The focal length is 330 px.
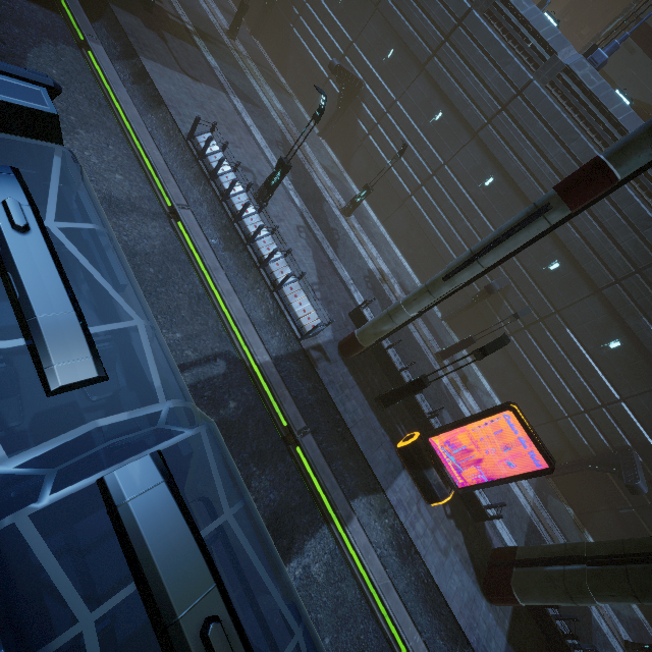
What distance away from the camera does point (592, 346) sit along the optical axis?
19.2 m

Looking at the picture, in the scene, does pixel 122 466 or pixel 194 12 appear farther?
pixel 194 12

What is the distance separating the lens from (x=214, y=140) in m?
15.1

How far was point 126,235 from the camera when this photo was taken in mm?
11641

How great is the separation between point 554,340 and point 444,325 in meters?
6.55

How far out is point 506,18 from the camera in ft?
62.9

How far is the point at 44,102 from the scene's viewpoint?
16.6 feet

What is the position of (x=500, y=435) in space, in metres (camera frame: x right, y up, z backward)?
(10.78, -6.76, -20.11)

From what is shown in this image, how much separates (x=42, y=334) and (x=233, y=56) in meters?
28.4

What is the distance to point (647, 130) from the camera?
24.7 ft

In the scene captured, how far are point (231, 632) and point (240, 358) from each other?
9.54m

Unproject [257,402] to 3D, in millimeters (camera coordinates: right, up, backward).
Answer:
(-2441, -2730, -11570)

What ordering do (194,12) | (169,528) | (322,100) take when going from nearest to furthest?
(169,528), (322,100), (194,12)

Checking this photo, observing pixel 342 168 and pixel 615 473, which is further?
pixel 342 168

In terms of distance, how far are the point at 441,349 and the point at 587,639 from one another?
14968 mm

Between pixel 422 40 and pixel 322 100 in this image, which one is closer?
pixel 322 100

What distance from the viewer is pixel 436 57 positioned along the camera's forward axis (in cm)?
2128

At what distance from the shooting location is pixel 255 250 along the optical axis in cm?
1380

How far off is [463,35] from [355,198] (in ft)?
38.0

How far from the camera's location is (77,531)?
161 inches

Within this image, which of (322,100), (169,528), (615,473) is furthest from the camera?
(615,473)

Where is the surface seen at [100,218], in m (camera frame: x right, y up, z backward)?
(-7.84, 3.73, -11.32)

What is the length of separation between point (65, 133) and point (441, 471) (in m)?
19.3
